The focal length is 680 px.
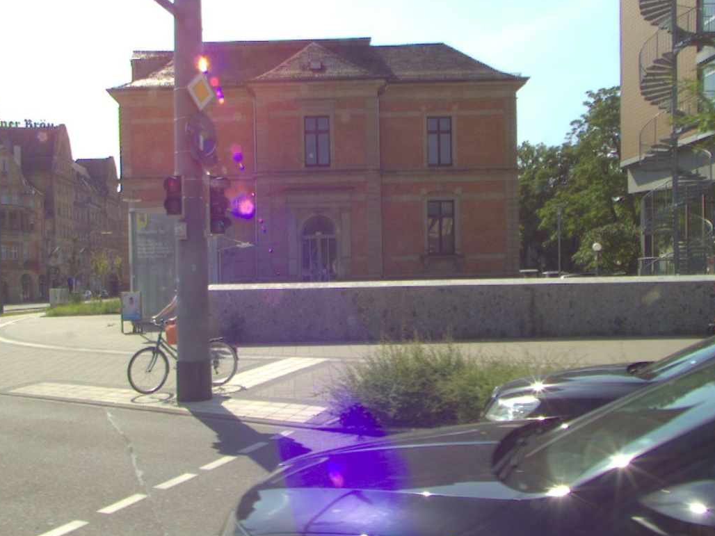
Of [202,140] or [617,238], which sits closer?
[202,140]

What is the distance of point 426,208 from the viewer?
34.9 metres

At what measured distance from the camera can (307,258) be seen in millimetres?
39724

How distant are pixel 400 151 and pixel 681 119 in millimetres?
27276

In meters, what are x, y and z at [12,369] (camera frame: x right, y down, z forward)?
(-7.13, 2.00, 13.35)

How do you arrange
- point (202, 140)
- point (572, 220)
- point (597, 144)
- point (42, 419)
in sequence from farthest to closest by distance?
point (572, 220) → point (597, 144) → point (202, 140) → point (42, 419)

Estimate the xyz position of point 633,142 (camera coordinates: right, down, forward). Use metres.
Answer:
(15.29, -6.76, 40.56)

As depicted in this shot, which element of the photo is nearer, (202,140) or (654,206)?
(202,140)

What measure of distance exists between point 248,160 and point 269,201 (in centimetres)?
249

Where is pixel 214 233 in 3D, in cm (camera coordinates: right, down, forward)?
(-204, -47, 962)

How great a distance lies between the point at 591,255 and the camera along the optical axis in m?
43.3

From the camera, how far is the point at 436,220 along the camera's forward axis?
40.1 m

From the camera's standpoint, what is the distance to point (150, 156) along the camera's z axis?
3376 cm

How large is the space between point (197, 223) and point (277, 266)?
937 inches

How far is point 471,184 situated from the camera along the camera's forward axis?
35.1m

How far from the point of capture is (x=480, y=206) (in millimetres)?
35108

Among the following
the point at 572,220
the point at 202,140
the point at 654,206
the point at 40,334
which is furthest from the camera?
the point at 572,220

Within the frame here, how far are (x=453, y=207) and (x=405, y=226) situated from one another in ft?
8.67

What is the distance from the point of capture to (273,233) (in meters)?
33.5

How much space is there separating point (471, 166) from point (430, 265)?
5.16m

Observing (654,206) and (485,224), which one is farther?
(654,206)

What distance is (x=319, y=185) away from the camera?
3370 centimetres

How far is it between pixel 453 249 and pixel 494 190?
3.47 metres
